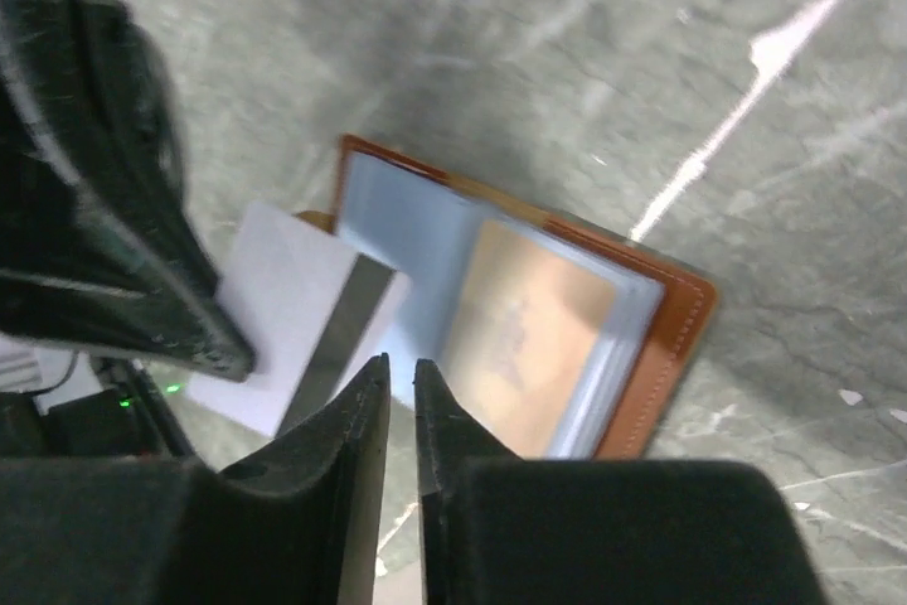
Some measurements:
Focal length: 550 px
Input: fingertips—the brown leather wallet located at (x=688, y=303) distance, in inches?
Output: 3.3 in
